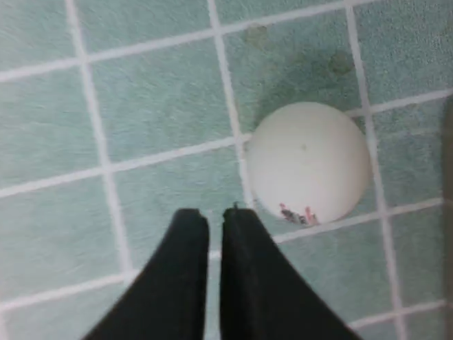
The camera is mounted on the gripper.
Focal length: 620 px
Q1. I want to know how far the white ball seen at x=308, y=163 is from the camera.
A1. 7.4 in

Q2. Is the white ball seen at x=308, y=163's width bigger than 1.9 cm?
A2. yes

